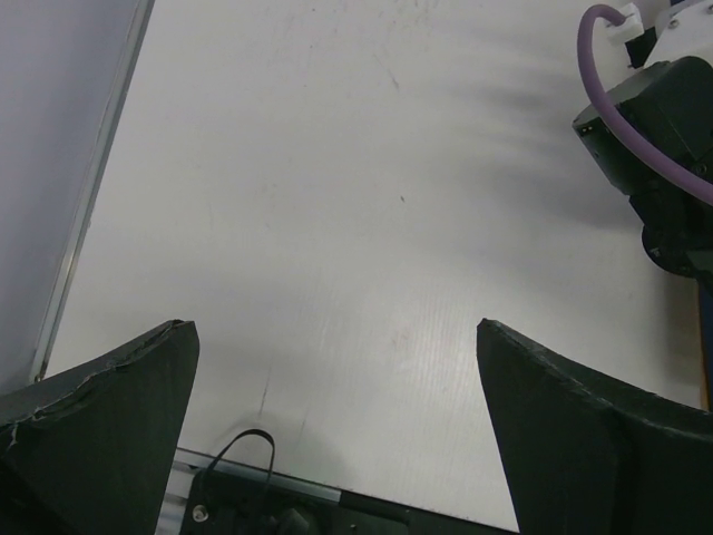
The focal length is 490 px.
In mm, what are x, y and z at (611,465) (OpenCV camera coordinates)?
(40, 31, 75)

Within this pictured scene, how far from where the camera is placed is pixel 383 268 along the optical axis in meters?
0.449

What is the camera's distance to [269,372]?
440 mm

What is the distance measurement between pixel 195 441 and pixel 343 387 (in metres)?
0.148

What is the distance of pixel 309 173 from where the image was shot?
0.469m

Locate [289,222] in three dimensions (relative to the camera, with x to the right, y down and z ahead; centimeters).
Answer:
(-6.8, -4.1, 46.2)

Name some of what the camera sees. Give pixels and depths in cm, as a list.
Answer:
- table [330, 201]: 46.3 cm

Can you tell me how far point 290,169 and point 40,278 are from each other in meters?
0.269

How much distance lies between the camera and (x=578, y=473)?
0.086 metres

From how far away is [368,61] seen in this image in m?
0.484

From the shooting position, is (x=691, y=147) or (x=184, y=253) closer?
(x=691, y=147)

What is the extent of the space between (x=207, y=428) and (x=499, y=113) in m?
0.408

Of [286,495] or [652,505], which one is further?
[286,495]

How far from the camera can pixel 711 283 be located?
26.4cm

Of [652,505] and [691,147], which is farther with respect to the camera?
[691,147]

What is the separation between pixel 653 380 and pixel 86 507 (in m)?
0.463

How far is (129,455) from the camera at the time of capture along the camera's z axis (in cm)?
9.8

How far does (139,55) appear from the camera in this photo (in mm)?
498
